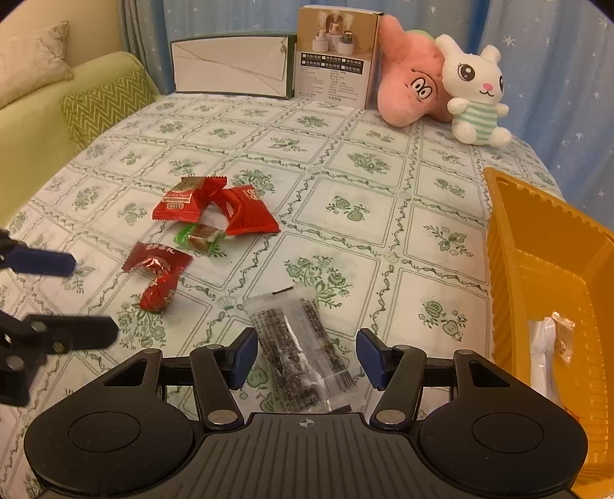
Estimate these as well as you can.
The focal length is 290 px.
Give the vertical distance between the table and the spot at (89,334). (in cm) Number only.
6.0
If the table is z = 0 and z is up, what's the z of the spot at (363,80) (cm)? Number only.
5.0
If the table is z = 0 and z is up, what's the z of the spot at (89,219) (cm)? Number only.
0.0
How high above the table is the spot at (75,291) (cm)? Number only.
0.0
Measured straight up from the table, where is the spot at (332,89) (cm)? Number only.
2.2
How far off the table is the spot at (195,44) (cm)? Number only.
11.0
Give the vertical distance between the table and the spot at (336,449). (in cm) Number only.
11.2
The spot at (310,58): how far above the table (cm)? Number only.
7.6
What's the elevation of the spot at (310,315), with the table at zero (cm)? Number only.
1.9
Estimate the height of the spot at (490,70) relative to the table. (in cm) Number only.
13.3
